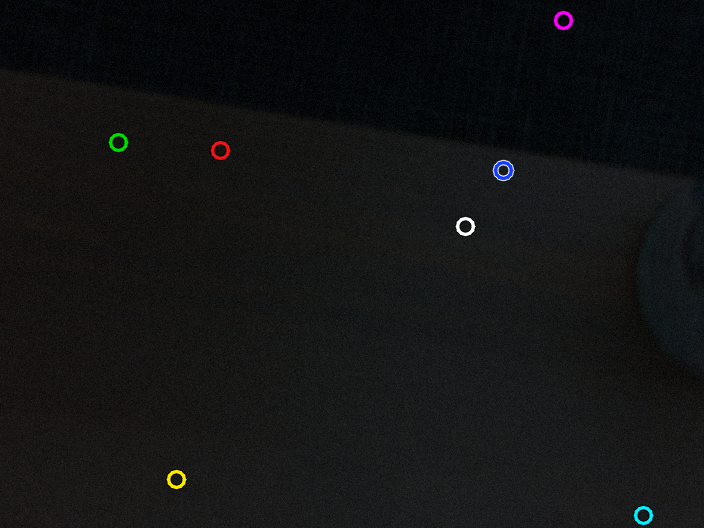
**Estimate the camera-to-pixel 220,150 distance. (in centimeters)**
roughly 31.1 centimetres

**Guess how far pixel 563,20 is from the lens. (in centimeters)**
roughly 104.4 centimetres

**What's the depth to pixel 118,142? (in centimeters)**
roughly 31.2 centimetres

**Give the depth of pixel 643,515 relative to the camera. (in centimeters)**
roughly 30.1 centimetres

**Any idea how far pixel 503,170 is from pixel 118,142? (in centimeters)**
roughly 9.9 centimetres

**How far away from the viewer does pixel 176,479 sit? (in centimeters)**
roughly 30.5 centimetres

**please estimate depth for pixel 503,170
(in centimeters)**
roughly 31.0 centimetres

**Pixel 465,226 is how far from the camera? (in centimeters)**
roughly 30.8 centimetres

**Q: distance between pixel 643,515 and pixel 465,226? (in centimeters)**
roughly 8.6 centimetres

